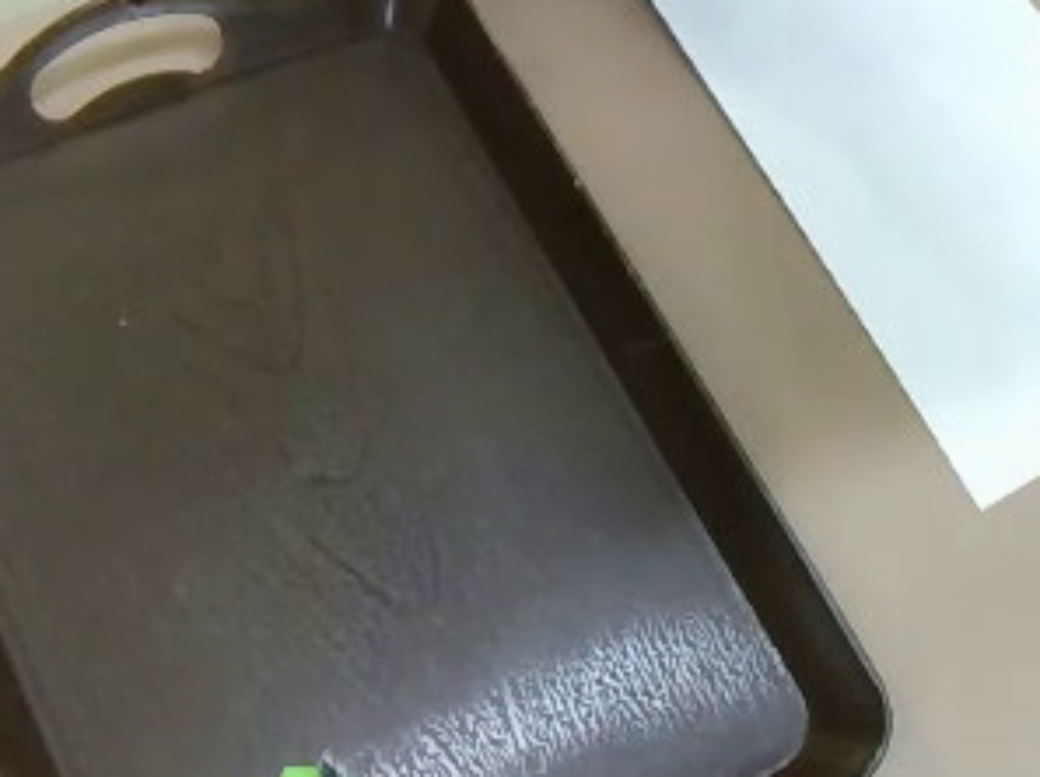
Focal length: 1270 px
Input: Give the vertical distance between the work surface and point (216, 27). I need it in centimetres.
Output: 1.8 cm
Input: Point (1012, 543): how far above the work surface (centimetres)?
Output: 0.0 cm
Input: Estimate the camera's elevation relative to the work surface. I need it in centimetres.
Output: 44.9 cm
